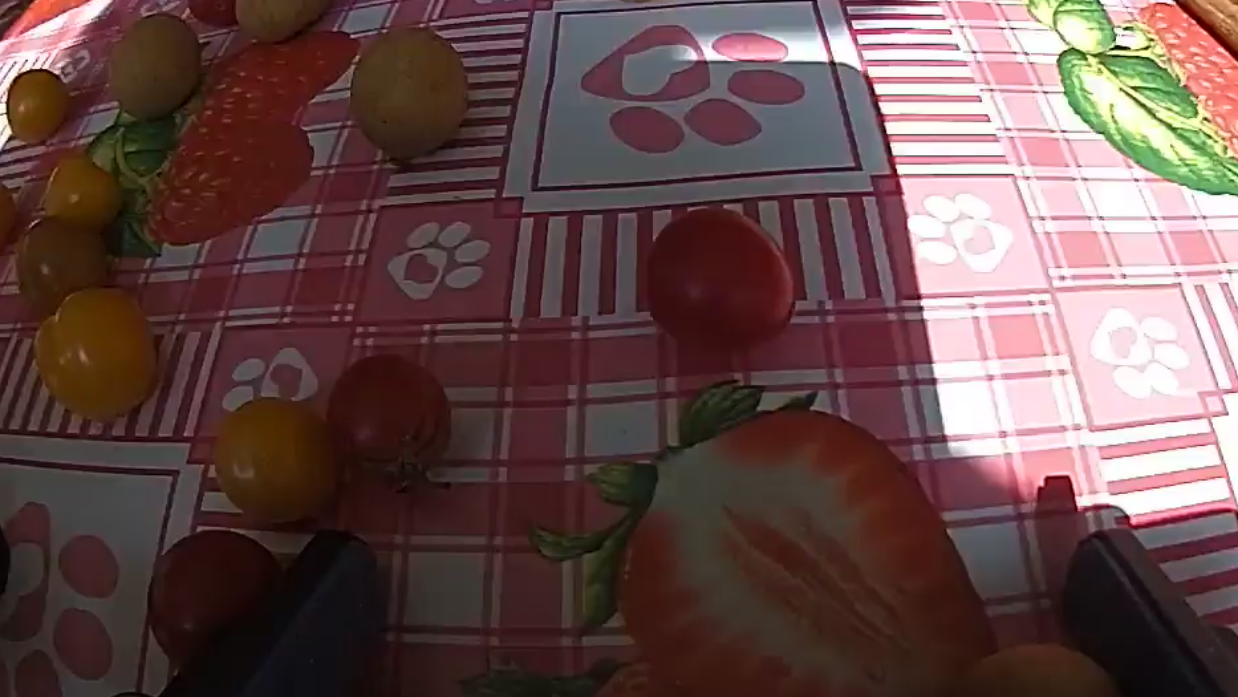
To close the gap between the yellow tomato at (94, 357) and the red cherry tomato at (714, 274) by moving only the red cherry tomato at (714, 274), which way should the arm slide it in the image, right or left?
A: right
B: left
B

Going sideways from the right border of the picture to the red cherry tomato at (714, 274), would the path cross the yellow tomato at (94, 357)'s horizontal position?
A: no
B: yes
A

